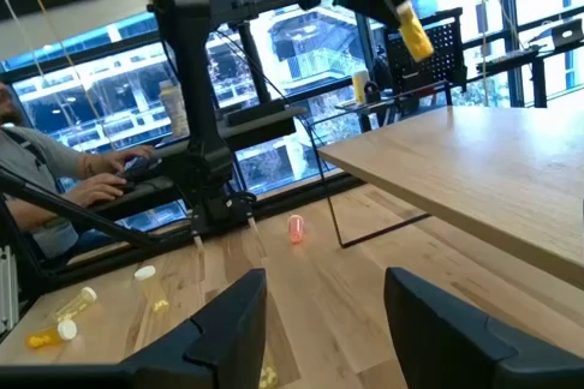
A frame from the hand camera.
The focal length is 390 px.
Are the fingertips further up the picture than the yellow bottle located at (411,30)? No.
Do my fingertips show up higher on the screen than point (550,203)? No.
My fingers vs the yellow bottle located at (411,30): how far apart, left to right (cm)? For the yellow bottle located at (411,30): 12.5 cm right.
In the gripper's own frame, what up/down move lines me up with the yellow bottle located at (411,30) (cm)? The TCP, moving up or down in the end effector's frame to center on the yellow bottle located at (411,30), needs to go 10.1 cm up.
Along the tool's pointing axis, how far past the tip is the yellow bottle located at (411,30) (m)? Roughly 0.409 m.
